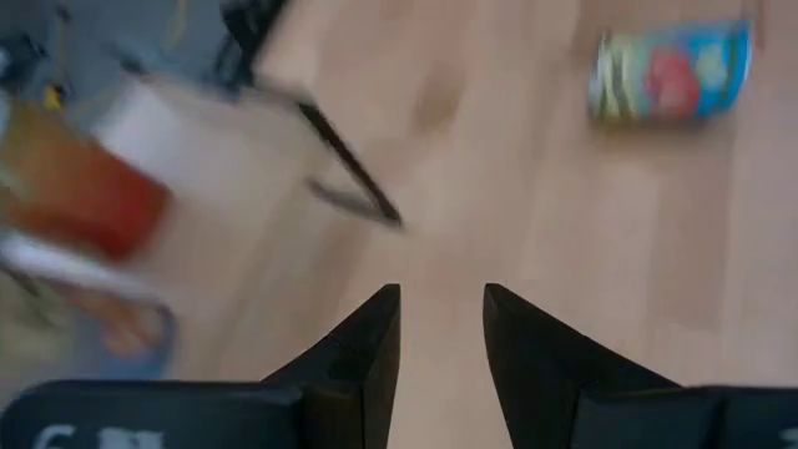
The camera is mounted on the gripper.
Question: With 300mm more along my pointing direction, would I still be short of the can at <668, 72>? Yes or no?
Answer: No

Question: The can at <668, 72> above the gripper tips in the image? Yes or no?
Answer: Yes

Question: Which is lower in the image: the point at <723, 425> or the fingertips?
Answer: The point at <723, 425>

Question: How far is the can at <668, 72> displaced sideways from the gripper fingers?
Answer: Right by 18.5cm

